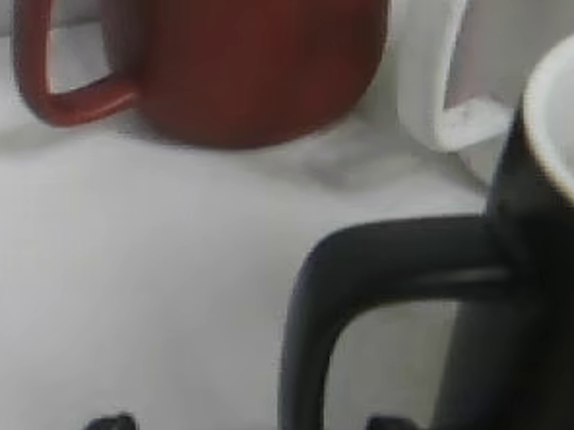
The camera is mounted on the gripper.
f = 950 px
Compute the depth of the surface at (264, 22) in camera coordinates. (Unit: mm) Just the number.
260

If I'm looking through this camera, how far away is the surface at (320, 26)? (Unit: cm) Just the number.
26.8

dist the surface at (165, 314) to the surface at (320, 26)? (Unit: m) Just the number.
0.095

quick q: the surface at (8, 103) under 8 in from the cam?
No.

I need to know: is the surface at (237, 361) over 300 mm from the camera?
No.

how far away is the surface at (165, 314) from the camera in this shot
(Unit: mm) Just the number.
227

